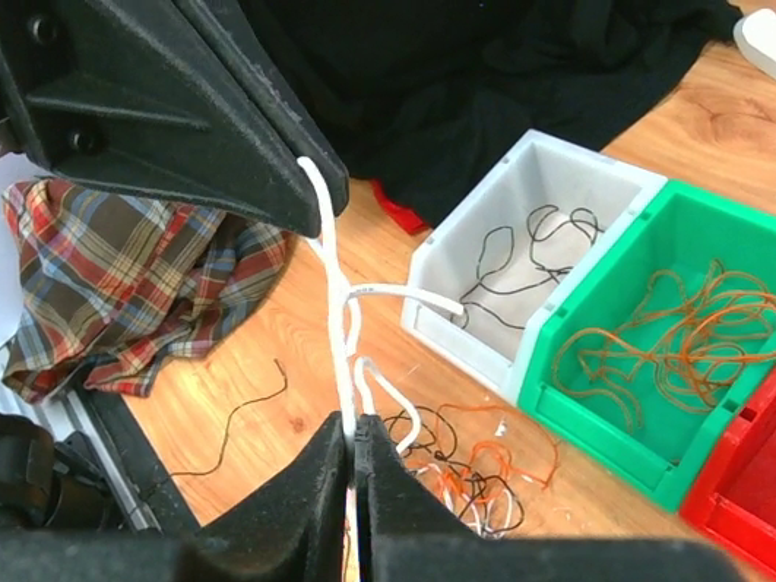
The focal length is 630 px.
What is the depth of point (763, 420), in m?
0.344
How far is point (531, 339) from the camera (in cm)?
41.1
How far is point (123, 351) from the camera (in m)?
0.626
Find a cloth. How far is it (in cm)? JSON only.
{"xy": [148, 271], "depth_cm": 58.7}
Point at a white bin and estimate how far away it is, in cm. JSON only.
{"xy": [548, 174], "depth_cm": 50.2}
